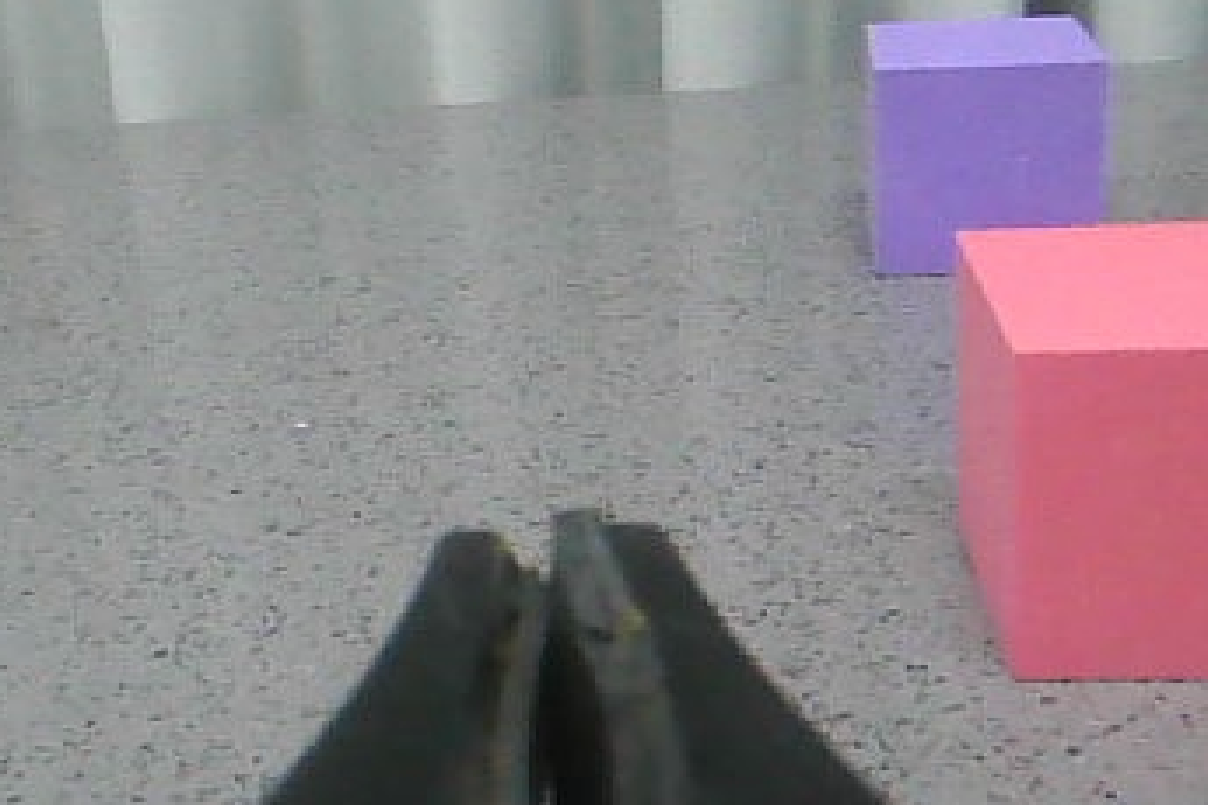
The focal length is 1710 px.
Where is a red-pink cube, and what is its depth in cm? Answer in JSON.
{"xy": [1181, 390], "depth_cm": 27.2}
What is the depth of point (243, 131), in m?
0.693
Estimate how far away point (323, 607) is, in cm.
33.0
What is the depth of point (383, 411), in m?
0.416
